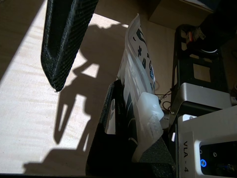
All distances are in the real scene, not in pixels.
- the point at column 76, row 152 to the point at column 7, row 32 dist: 0.199 m
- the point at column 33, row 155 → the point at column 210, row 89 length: 0.434 m
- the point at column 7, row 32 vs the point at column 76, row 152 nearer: the point at column 76, row 152
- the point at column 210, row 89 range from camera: 0.437 m
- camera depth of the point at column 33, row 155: 0.178 m
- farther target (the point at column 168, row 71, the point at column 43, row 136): the point at column 168, row 71
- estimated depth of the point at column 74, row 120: 0.209 m
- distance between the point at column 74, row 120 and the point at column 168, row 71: 1.229 m
